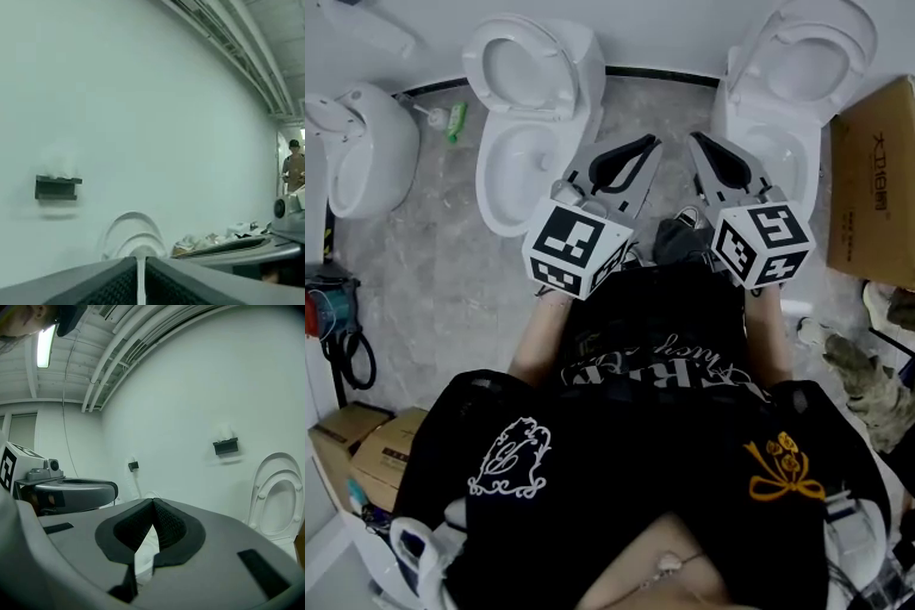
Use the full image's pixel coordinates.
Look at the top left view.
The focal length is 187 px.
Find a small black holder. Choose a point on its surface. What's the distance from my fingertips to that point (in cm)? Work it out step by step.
Where the fingertips would meet: pixel (150, 250), depth ≈ 11.0 cm
Small black holder: pixel (57, 188), depth ≈ 74.9 cm
Forward = object depth - fingertip depth = 74.9 - 11.0 = 63.9 cm
Right of the fingertips ≈ -34.4 cm
Down from the fingertips ≈ 5.2 cm
Distance = sqrt(forward^2 + right^2 + down^2) = sqrt(63.9^2 + (-34.4)^2 + 5.2^2) = 72.8 cm
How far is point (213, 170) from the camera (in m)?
1.65
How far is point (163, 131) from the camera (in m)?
1.23
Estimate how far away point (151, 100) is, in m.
1.17
